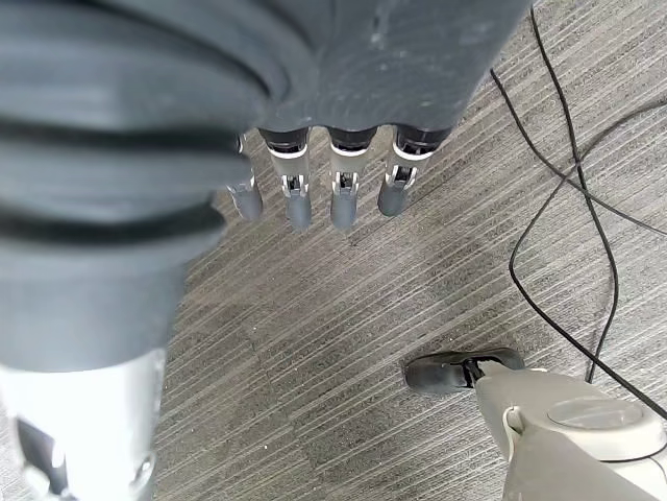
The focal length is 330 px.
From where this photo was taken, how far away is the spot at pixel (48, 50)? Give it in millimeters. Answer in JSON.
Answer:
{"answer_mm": 37}
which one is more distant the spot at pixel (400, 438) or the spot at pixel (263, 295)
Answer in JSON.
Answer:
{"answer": "spot at pixel (263, 295)"}
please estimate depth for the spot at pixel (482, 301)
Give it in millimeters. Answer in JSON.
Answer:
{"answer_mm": 558}
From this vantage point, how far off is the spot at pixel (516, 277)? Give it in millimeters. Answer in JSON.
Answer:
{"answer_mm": 544}
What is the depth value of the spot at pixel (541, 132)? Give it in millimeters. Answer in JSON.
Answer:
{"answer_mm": 550}
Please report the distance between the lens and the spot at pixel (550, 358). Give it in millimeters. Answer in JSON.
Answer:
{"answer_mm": 523}
